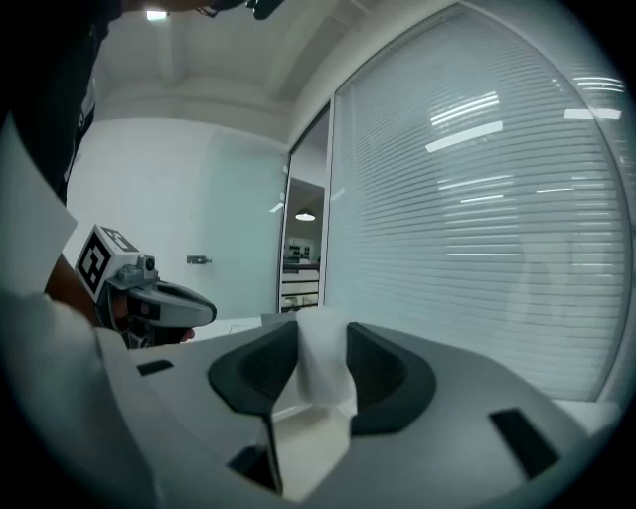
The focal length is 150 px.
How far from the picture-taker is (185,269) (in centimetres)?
106.3

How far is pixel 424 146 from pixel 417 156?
0.041 m

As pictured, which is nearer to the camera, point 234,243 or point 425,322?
point 425,322

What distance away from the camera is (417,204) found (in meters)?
0.404

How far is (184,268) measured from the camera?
1058 mm

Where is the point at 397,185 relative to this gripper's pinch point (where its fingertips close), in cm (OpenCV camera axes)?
(27.6, -28.2, 36.1)

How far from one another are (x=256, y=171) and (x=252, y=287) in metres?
1.223

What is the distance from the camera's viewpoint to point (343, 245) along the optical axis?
27.49 inches

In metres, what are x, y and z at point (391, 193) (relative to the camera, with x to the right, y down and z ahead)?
(0.254, -0.206, 0.490)

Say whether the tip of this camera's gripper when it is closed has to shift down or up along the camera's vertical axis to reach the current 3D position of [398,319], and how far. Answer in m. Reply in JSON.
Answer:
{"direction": "down", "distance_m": 0.169}

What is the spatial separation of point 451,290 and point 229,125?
7.660 ft

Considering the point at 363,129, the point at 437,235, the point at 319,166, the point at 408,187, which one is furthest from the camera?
the point at 319,166

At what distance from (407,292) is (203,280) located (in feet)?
5.025

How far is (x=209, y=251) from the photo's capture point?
1.185 metres

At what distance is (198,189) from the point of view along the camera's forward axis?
110.5 cm

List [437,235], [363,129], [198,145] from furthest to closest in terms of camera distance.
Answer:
1. [198,145]
2. [363,129]
3. [437,235]

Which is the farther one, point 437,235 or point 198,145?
point 198,145

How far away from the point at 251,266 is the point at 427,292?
4.743 ft

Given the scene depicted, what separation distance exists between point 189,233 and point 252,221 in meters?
0.612

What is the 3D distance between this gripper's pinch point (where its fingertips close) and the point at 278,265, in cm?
155.2

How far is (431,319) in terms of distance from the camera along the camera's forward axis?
0.337m

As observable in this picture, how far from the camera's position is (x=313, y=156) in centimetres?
193.9

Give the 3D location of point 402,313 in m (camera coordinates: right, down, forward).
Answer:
(0.261, 0.199, 0.417)

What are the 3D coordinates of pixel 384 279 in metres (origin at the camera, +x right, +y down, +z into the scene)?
(0.223, 0.102, 0.495)

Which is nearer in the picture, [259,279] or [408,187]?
[408,187]

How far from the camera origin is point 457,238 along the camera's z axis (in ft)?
0.992

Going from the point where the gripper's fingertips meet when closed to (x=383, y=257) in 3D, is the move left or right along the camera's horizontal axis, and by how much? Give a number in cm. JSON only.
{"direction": "right", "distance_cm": 22.9}
